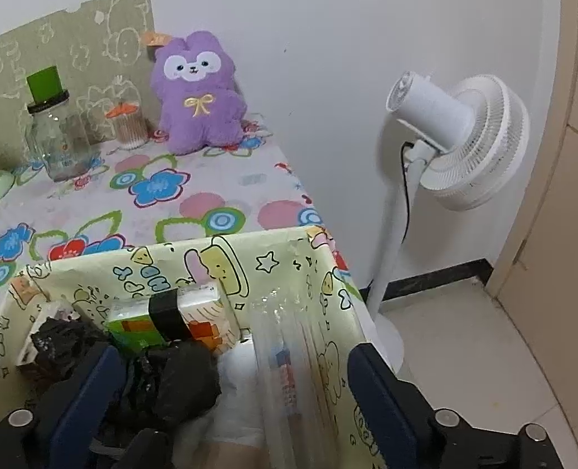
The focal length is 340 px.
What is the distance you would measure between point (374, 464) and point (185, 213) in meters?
0.330

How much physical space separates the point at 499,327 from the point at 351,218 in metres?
0.775

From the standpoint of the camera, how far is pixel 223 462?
0.143m

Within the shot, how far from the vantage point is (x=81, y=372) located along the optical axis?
0.081 meters

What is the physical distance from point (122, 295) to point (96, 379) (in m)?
0.120

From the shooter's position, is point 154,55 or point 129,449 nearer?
point 129,449

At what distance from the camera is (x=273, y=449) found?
0.159m

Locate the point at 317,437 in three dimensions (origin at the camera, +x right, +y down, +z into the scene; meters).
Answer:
(0.020, 0.113, 0.170)

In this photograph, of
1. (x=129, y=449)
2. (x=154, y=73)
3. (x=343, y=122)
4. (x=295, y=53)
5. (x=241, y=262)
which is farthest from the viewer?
(x=343, y=122)

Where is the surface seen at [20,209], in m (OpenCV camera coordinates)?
(-0.411, -0.047, 0.414)

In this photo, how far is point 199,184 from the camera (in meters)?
0.430

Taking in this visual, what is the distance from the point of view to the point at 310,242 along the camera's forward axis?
19.6 centimetres

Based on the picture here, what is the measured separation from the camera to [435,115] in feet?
1.804

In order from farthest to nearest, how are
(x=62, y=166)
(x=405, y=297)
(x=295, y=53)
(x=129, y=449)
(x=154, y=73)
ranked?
(x=405, y=297) > (x=295, y=53) > (x=154, y=73) > (x=62, y=166) > (x=129, y=449)

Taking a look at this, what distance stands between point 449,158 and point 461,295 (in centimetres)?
82.7

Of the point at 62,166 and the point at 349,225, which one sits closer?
the point at 62,166

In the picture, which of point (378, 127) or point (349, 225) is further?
point (349, 225)

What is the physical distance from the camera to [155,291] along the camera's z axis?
197 mm

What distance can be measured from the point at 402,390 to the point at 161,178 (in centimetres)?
43.5

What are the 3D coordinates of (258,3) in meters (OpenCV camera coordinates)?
(-0.036, -0.422, 0.521)

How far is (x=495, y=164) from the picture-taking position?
495mm

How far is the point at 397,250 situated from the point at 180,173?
53.4 centimetres

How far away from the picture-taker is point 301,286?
214mm
